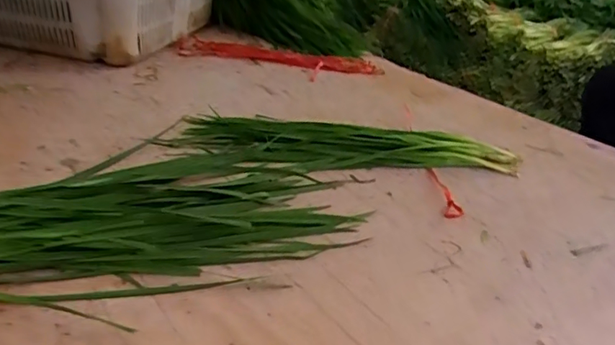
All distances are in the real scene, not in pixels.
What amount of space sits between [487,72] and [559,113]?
233 mm

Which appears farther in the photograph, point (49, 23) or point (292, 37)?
point (292, 37)

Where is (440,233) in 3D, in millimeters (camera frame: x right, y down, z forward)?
(140, 64, 543)

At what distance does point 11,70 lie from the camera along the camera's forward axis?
33.84 inches

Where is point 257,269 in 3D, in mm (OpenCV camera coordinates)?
(-45, 89, 467)

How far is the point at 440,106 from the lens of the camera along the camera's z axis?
862 millimetres

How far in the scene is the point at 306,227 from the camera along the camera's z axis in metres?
0.523

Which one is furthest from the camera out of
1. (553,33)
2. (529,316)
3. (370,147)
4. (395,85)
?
(553,33)

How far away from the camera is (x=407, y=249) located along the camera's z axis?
0.508 metres

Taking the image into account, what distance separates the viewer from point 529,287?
479 millimetres

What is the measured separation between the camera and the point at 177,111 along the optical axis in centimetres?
73.2

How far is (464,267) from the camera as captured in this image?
496mm

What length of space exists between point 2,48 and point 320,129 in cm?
60.5

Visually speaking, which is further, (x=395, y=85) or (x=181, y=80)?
(x=395, y=85)

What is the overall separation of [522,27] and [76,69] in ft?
3.616

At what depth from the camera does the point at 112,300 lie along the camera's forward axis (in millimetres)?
416

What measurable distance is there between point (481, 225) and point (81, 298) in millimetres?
405

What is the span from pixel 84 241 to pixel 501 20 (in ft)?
4.280

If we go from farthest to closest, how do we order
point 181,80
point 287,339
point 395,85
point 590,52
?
point 590,52 → point 395,85 → point 181,80 → point 287,339

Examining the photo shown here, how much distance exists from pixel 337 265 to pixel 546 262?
21.2 cm

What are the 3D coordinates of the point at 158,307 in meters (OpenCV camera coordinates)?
(-0.120, 0.109, 0.415)

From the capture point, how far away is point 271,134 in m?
0.686
